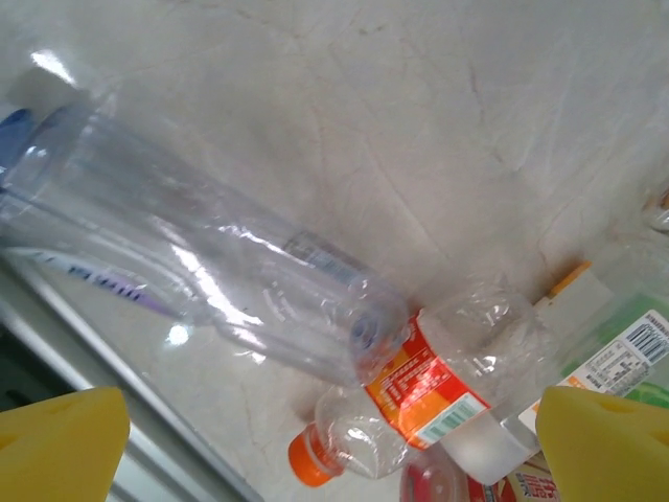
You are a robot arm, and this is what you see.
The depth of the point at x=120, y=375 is 0.219 meters.
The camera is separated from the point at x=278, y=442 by 0.264 meters.
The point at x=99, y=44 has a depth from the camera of 0.149 meters.
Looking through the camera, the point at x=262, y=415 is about 0.250 meters away.
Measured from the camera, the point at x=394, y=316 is 0.207 meters away.
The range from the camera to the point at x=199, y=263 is 0.184 meters.
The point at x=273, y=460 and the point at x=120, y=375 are 0.116 meters apart.
